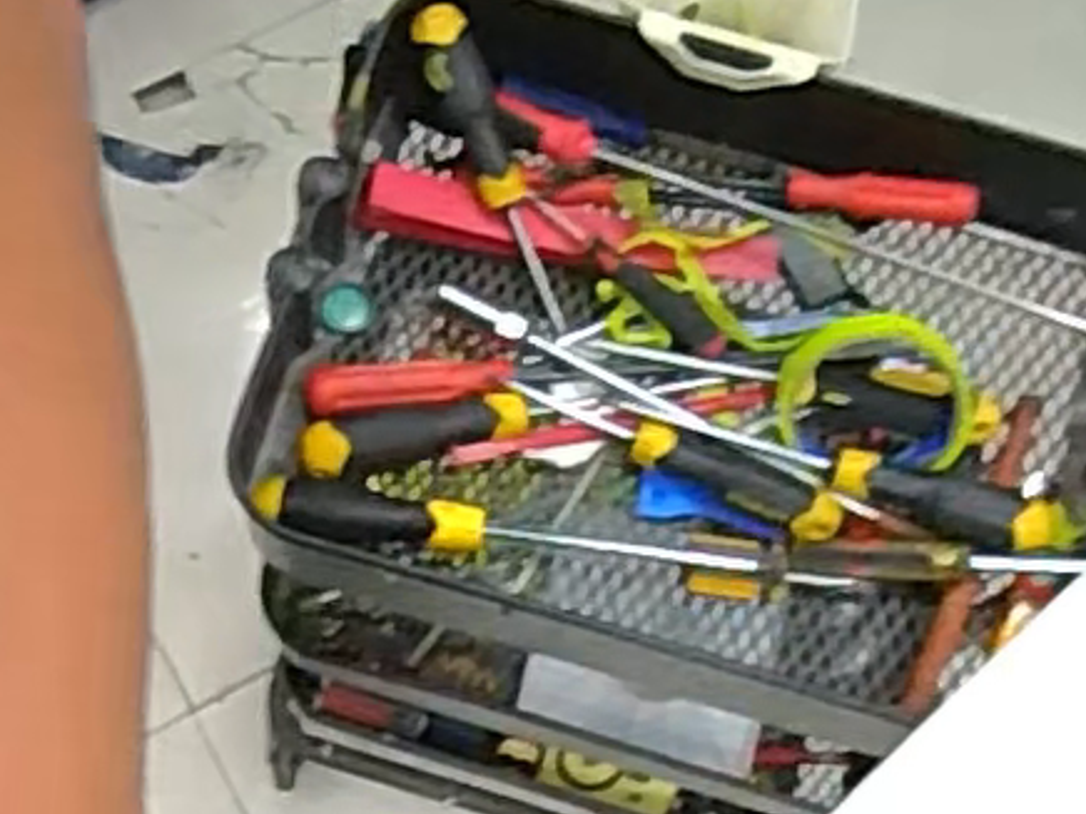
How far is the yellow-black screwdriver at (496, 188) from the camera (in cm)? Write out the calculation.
Edges: (430, 5), (563, 332)
Physical size parallel to the image plane ≈ 18.2 cm
Size in the image = √((563 - 430)² + (332 - 5)²) = 353 px
Focal length ≈ 1560 px
Distance = focal length × physical size / size in the image = 1560 × 18.2 / 353 = 80.4 cm
